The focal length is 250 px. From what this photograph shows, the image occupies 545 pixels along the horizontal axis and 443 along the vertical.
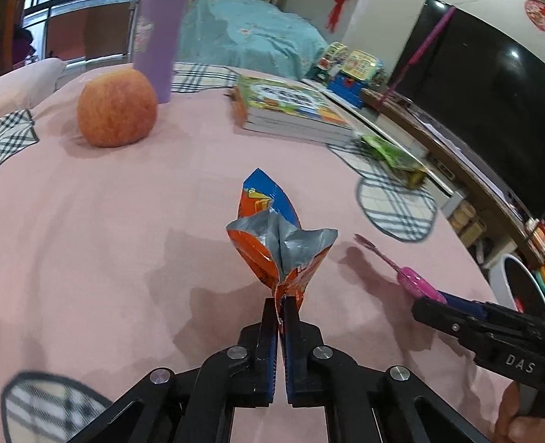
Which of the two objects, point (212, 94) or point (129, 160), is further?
point (212, 94)

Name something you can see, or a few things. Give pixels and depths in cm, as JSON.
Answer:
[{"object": "pink wrapper", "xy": [414, 279], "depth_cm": 16.2}, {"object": "pink tablecloth", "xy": [86, 226], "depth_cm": 14.4}]

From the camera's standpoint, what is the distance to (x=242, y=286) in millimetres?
153

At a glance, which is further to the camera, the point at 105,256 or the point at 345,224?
the point at 345,224

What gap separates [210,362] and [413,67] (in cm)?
153.7

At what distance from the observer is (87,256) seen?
130 millimetres

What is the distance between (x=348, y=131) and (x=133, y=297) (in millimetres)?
338

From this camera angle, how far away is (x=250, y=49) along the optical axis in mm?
1214

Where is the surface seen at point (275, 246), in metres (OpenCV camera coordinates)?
(0.001, 0.011, 0.106)

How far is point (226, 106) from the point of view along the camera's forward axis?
13.42 inches

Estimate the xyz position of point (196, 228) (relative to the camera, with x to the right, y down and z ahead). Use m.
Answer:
(-0.055, 0.005, 0.174)

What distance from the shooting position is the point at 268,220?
0.367ft

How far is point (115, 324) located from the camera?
4.33 inches

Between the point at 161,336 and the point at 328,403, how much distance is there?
96 millimetres

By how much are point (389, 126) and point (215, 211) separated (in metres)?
1.23

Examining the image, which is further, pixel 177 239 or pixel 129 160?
pixel 129 160

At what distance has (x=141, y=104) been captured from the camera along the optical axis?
20.9 centimetres

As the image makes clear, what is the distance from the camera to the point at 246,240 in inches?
4.30
